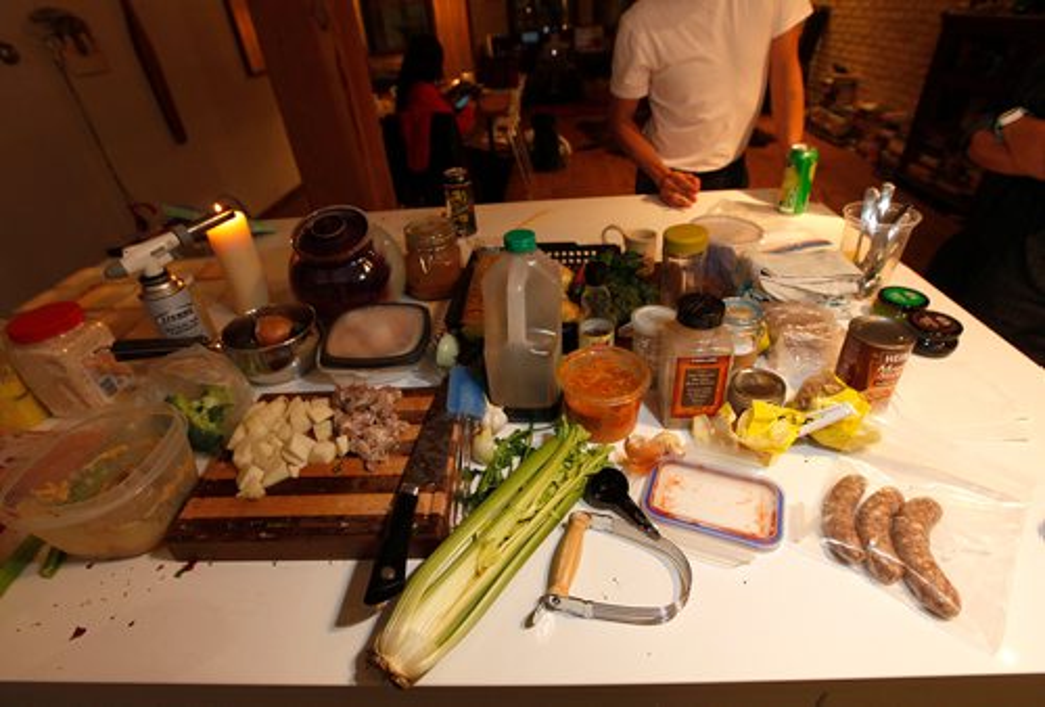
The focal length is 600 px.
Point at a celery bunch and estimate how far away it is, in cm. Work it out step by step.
Location: (483, 555)
Endpoints: (383, 670), (586, 431)
Size in the image = √((586 − 383)² + (670 − 431)²) = 314 px
Physical size ≈ 31.2 cm
Depth = focal length × physical size ÷ size in the image = 600 × 31.2 ÷ 314 = 59.6 cm
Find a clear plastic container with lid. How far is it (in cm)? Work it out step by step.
Location: (523, 329)
Endpoints: (519, 229), (525, 419)
Size in the image = √((525 − 519)² + (419 − 229)²) = 190 px
Physical size ≈ 23.9 cm
Depth = focal length × physical size ÷ size in the image = 600 × 23.9 ÷ 190 = 75.5 cm
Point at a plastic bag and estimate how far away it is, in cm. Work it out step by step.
Location: (949, 536)
Endpoints: (832, 475), (1010, 580)
Size in the image = √((1010 − 832)² + (580 − 475)²) = 207 px
Physical size ≈ 21.0 cm
Depth = focal length × physical size ÷ size in the image = 600 × 21.0 ÷ 207 = 60.9 cm
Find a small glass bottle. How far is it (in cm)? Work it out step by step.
Location: (694, 360)
Endpoints: (682, 427), (705, 295)
Size in the image = √((705 − 682)² + (427 − 295)²) = 134 px
Physical size ≈ 15.7 cm
Depth = focal length × physical size ÷ size in the image = 600 × 15.7 ÷ 134 = 70.3 cm
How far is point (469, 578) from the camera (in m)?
0.589
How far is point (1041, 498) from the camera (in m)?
0.649
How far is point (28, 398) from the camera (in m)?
0.820
